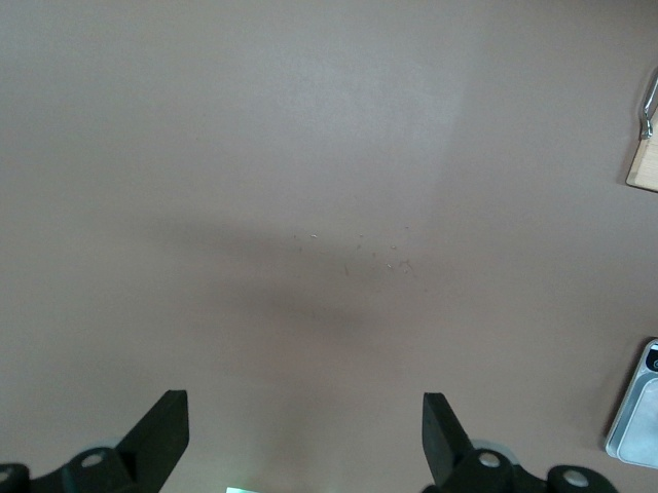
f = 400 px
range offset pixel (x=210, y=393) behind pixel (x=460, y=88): 9 centimetres
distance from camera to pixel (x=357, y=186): 53 centimetres
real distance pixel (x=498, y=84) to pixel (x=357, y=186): 22 centimetres
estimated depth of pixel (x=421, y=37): 49 centimetres
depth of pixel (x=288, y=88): 50 centimetres
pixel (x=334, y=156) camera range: 52 centimetres
